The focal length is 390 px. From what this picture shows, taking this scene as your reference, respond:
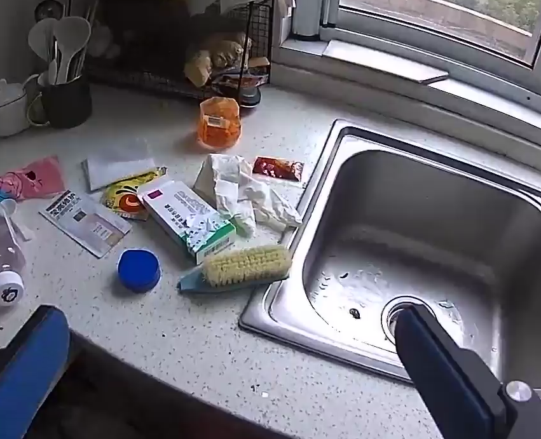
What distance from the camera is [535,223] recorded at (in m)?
0.544

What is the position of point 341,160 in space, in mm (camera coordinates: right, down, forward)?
(107, -87, 569)

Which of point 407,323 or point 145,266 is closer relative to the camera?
point 407,323

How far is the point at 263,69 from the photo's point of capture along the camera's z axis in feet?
2.125

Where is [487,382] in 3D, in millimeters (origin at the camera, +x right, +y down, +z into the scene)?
(51, 38, 75)

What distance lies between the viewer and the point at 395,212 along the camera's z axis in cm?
66.2

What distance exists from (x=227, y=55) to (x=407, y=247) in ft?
1.520

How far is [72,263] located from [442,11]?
0.745m

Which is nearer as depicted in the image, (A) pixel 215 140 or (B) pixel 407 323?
(B) pixel 407 323

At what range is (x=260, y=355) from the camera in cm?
35.6

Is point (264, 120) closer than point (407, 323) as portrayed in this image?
No

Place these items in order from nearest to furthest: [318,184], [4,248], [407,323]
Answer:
[407,323] < [4,248] < [318,184]

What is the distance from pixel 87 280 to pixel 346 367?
0.288 m

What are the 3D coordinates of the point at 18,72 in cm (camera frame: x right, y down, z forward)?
(-46.5, -27.1, 57.6)

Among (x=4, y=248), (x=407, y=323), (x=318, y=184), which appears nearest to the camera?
(x=407, y=323)

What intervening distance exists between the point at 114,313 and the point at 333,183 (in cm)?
33.2

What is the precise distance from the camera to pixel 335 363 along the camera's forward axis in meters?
0.356

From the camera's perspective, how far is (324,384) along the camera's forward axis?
0.340 m

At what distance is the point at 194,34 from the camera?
0.645 m

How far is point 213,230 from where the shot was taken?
1.388 feet

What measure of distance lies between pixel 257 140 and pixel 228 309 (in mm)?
291

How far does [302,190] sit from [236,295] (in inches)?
7.16

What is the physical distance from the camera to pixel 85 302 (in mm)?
374
